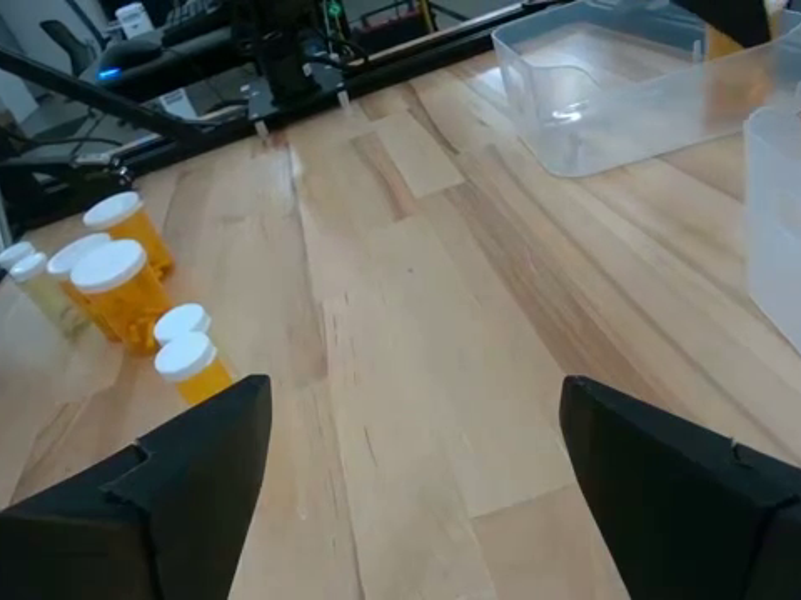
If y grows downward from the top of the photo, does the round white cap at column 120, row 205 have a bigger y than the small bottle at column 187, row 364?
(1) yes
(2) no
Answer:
2
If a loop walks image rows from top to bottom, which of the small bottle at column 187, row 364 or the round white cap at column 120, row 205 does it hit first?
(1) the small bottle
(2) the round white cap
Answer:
2
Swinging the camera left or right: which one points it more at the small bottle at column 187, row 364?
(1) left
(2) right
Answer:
1
